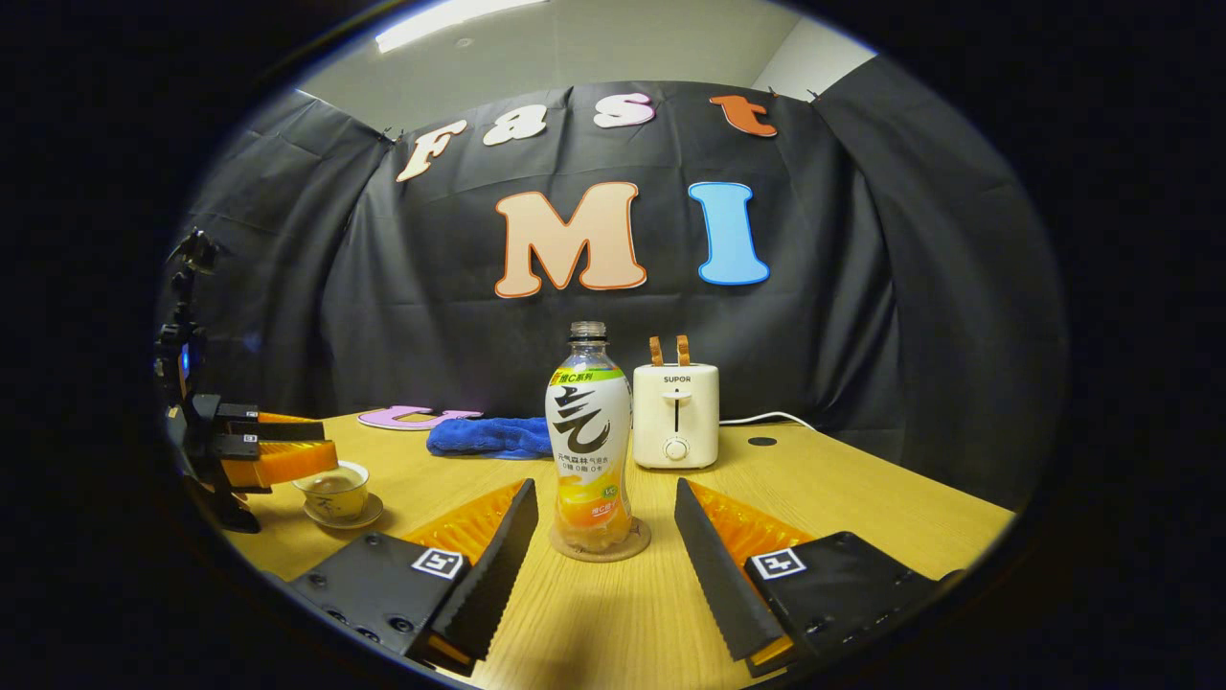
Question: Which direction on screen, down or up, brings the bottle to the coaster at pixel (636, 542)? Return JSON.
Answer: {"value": "down"}

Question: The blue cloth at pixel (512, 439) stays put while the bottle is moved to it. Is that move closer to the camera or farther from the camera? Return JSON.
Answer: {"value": "farther"}

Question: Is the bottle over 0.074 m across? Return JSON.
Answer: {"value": false}

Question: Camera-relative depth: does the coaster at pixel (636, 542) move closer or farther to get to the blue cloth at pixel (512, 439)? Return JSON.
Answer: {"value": "farther"}

